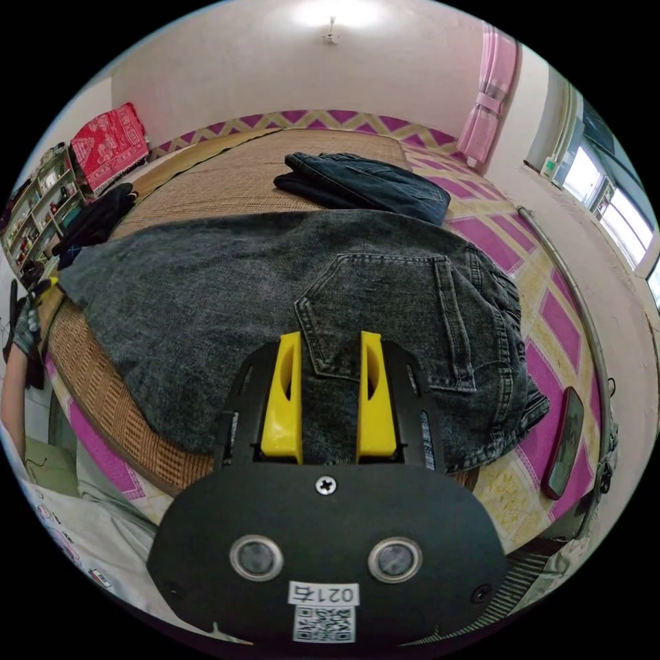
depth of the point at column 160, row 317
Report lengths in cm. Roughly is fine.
18
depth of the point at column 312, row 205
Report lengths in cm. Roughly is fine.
32
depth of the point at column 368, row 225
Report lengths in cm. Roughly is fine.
23
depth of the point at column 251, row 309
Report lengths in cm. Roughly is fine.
19
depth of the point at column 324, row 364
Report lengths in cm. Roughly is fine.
16
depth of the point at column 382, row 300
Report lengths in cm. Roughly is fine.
19
